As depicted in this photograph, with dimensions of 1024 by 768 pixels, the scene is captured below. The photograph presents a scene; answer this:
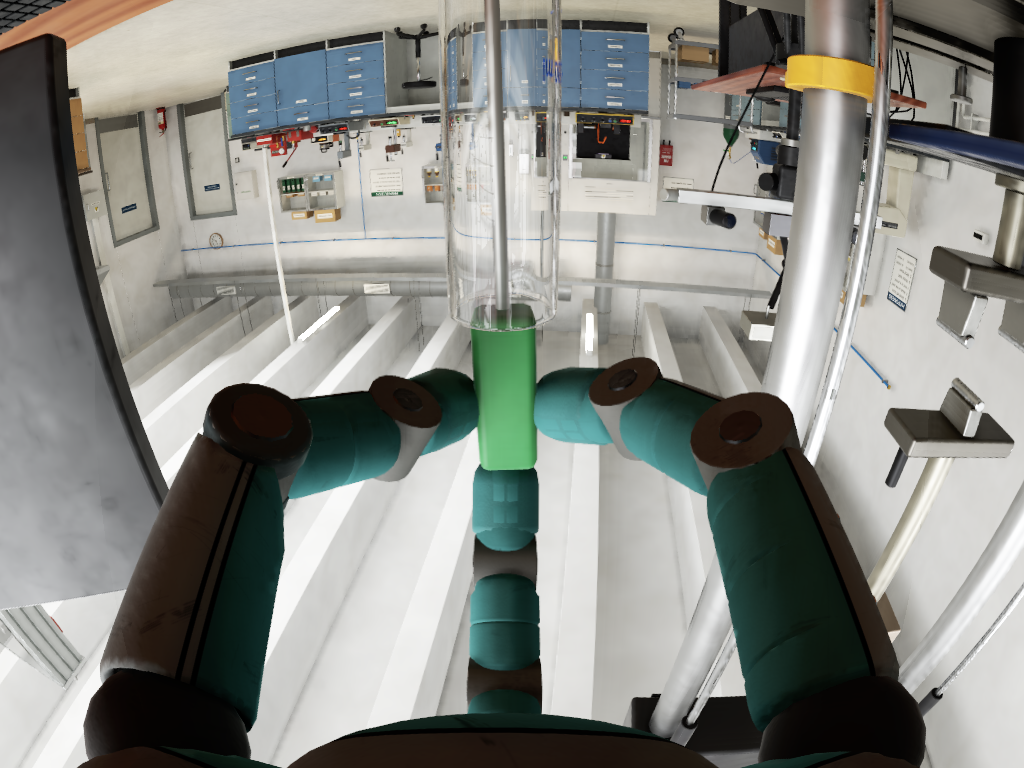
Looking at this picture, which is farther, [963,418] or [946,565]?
[946,565]

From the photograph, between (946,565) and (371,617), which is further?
(371,617)

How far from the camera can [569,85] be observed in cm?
412.7

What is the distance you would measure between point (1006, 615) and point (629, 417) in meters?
1.02

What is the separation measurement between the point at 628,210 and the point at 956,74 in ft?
14.22

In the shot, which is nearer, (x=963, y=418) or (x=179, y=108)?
(x=963, y=418)

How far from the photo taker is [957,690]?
204.9cm

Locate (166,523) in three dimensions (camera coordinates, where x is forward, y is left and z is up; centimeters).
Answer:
(6.8, 5.3, -2.1)

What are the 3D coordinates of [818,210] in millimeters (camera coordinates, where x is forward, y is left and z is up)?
(427, -290, 164)

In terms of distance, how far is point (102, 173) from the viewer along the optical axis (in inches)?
235.98

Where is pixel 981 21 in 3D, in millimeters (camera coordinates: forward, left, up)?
(297, -481, 372)

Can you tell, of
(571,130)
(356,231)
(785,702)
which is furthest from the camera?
(356,231)

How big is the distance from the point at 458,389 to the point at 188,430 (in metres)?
6.44

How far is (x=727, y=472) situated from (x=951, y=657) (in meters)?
3.85

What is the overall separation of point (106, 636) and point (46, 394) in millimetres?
4456

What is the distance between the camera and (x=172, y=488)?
3.00 inches

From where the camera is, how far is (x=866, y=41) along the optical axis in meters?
0.34

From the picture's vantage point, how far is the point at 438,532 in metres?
3.56

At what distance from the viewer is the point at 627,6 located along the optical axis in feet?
10.65

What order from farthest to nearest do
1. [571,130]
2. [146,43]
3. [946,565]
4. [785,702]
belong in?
[571,130], [146,43], [946,565], [785,702]

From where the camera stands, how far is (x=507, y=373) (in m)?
0.15

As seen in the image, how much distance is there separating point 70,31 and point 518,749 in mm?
807

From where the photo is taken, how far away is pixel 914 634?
2680 mm
